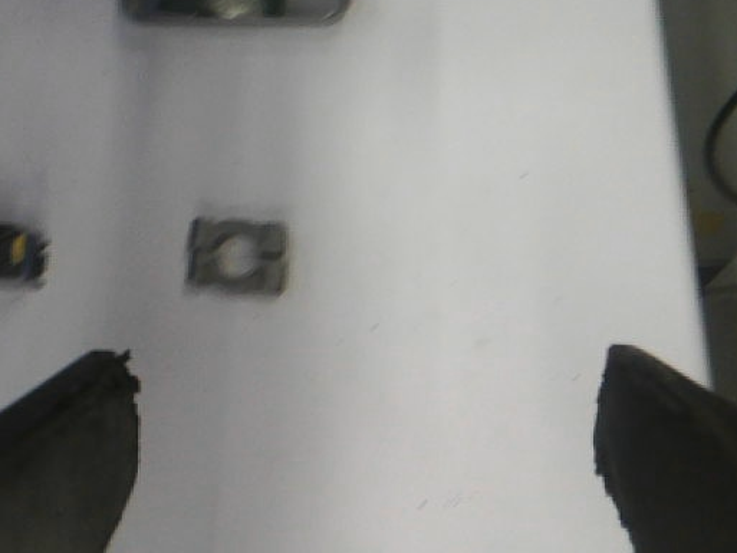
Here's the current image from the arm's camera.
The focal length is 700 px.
Depth order question: does the surface at (62, 23) come after the surface at (280, 529) going away from the camera?
yes
If you stretched a string from the surface at (62, 23) straight to the surface at (85, 75), how long would it be? Answer in m.
Roughly 0.042 metres.
Looking at this photo, what's the depth of the surface at (85, 75)? Answer in m.
Roughly 0.425 metres.
Depth of the surface at (575, 98) from the viewer? Answer in m.
Close to 0.396 metres.
depth of the surface at (665, 158)
Answer in m.
It's roughly 0.382 metres from the lens.
